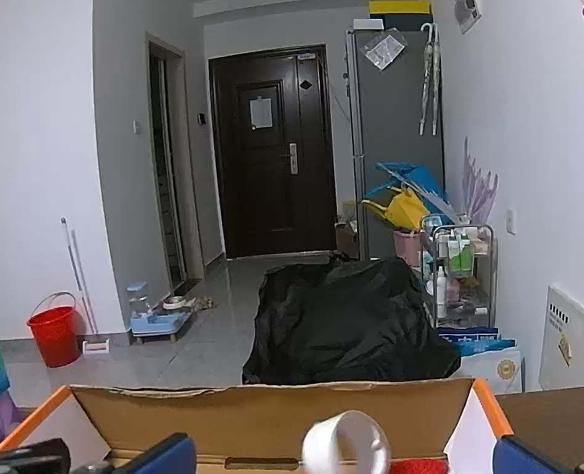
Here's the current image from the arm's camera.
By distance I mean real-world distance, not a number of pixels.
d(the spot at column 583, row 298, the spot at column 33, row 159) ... 2803 mm
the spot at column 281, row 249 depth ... 4634 mm
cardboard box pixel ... column 276, row 418
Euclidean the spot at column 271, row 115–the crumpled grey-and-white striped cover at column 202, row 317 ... no crumpled grey-and-white striped cover in view
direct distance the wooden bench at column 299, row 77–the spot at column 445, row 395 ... wooden bench not found
